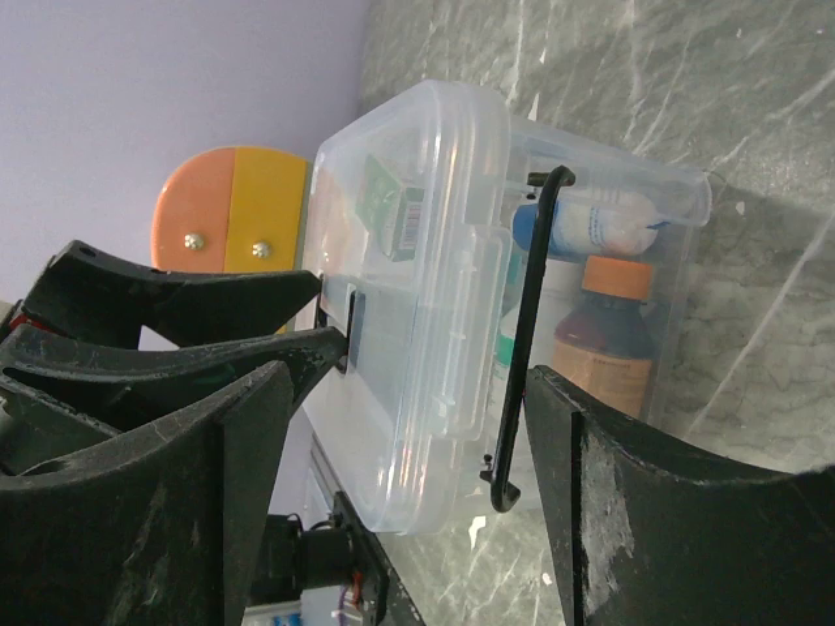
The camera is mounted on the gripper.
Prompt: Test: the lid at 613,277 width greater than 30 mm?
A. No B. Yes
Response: A

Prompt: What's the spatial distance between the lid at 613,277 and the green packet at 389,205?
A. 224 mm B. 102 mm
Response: B

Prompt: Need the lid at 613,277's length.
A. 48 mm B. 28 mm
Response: B

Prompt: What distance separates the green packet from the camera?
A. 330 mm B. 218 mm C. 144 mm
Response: B

